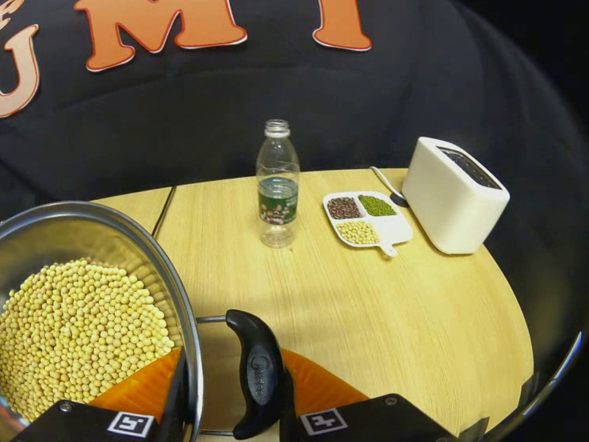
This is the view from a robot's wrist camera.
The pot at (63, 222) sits 153 mm from the camera.
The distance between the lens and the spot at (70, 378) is 102 mm.
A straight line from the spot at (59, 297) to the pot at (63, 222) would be 76 mm long.
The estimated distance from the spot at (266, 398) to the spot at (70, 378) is 156 mm.
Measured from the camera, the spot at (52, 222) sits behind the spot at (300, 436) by 95 mm.
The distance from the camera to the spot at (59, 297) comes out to 144 mm.
